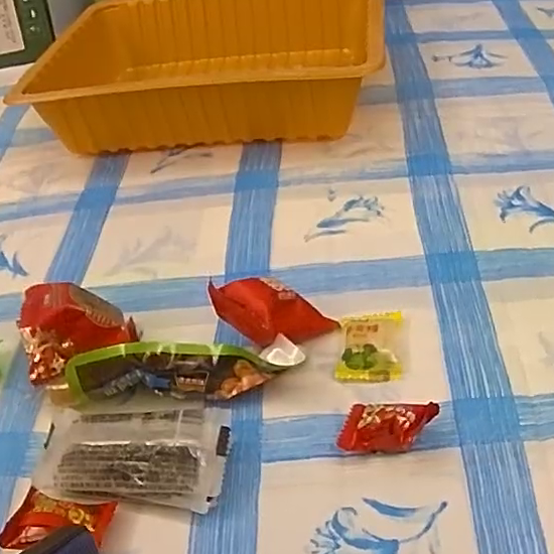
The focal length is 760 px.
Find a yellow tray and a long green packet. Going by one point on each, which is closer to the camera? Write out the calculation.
Yellow tray: at (302, 39), depth ≈ 62.8 cm
Long green packet: at (213, 371), depth ≈ 34.6 cm
Depths: 34.6 < 62.8
Answer: long green packet
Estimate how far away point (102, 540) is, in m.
0.30
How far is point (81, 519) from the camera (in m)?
0.30
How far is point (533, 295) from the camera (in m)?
0.40
